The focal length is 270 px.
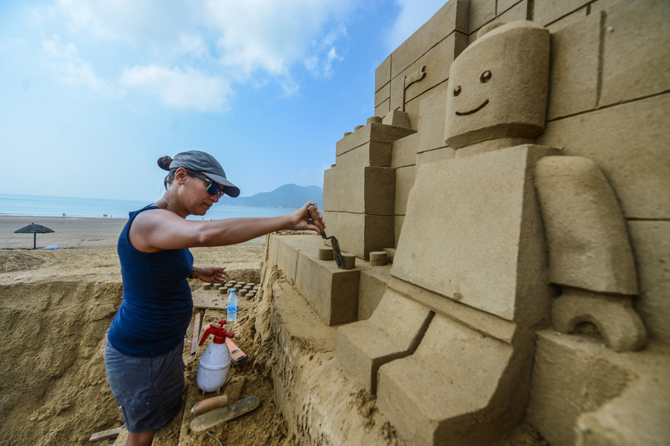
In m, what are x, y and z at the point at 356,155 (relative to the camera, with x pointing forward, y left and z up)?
(3.08, -0.25, 0.76)

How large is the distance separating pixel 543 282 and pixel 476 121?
2.96 feet

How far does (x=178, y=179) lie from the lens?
6.27 feet

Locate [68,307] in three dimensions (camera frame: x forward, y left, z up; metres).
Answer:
(5.55, 5.41, -1.73)

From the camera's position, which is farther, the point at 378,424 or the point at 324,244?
the point at 324,244

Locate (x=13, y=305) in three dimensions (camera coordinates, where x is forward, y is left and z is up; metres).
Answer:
(5.30, 6.26, -1.61)

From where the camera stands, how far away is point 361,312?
90.6 inches

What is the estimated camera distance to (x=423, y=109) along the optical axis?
7.38ft

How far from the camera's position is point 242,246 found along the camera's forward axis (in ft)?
43.0

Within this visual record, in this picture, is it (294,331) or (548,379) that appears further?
(294,331)

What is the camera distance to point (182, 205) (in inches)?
77.9

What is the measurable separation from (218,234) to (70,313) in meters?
6.46

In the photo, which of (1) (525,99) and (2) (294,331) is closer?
(1) (525,99)

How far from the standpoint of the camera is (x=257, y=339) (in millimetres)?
3340

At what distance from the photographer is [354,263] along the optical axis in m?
2.39

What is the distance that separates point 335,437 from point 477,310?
921 mm

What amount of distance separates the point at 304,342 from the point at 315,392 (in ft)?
1.61

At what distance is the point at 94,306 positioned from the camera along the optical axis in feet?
18.5

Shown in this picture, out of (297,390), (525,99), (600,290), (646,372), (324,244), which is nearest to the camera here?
(646,372)

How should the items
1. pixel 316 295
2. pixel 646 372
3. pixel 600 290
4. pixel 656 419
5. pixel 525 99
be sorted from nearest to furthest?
1. pixel 656 419
2. pixel 646 372
3. pixel 600 290
4. pixel 525 99
5. pixel 316 295

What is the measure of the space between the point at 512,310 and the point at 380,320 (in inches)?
30.1

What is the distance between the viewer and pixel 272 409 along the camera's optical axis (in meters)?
2.31

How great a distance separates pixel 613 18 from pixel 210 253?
36.0 ft
